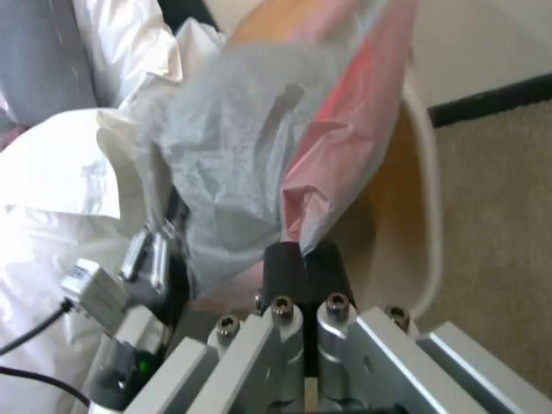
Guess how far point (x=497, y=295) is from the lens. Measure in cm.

52.7 cm.

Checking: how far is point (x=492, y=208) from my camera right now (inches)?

23.6 in.

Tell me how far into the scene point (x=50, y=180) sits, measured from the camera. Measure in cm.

45.7 cm.

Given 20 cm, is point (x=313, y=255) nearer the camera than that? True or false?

True.

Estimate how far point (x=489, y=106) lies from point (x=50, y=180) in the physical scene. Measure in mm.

960 mm.

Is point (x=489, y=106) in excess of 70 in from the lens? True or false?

False.

